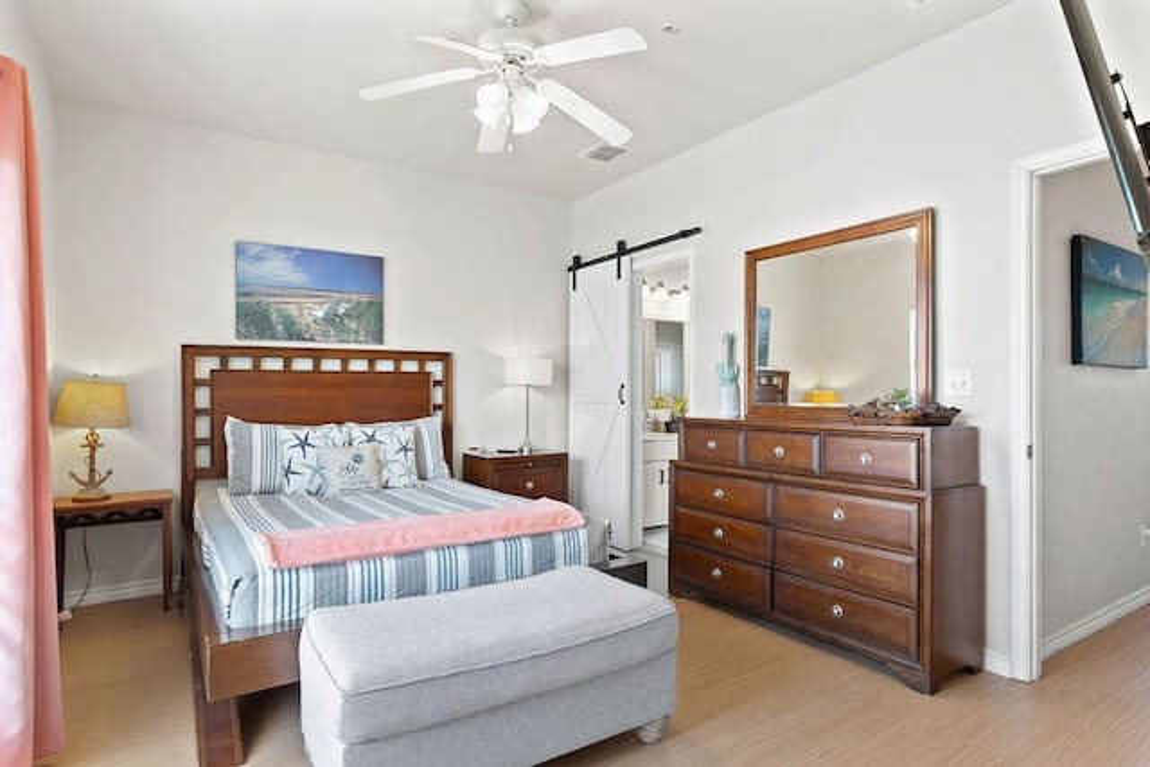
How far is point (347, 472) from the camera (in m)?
3.76
